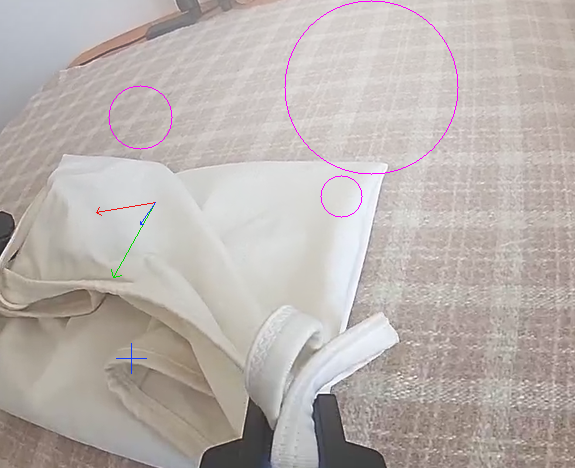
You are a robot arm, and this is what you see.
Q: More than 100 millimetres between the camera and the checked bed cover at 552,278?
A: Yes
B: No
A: A
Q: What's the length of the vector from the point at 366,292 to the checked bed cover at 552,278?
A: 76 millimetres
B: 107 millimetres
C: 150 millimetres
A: A
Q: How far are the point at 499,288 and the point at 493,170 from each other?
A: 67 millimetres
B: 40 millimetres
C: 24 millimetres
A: A
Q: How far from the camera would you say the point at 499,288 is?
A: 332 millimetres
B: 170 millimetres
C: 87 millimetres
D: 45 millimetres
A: B
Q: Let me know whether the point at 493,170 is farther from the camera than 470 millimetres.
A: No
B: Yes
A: A
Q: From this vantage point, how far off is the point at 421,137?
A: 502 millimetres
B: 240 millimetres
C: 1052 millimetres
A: B
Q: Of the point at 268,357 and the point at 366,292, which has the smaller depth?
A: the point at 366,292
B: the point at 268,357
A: B
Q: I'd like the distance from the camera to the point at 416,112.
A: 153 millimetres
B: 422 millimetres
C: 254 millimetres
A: C
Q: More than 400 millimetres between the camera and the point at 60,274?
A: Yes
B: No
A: B
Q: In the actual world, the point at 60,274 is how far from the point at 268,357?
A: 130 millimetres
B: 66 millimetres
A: A
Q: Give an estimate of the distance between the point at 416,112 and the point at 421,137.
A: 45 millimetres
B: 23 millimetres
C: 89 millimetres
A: B
